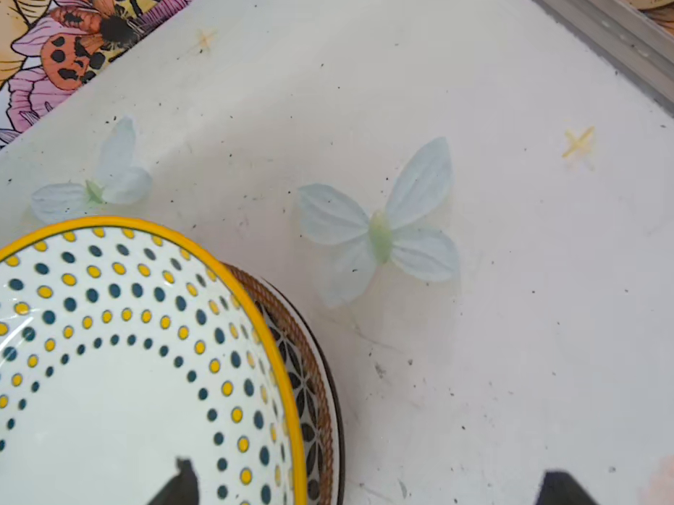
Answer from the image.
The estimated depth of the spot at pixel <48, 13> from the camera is 42 centimetres.
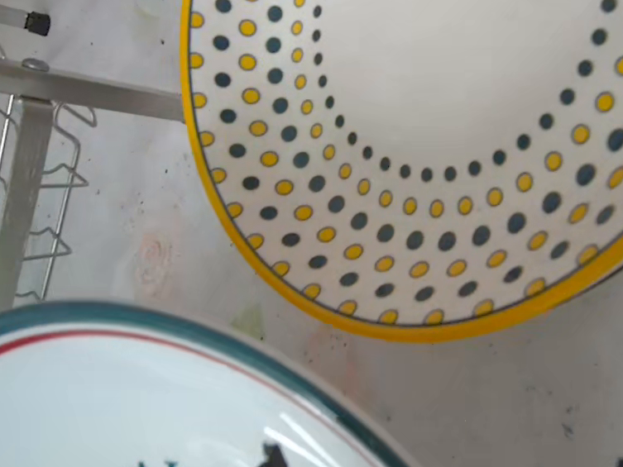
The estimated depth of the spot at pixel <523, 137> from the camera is 17 centimetres.
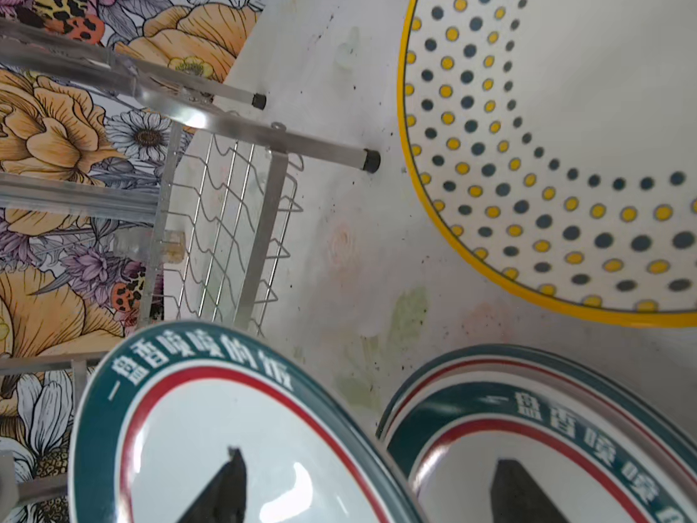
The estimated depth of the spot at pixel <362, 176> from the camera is 34 centimetres.
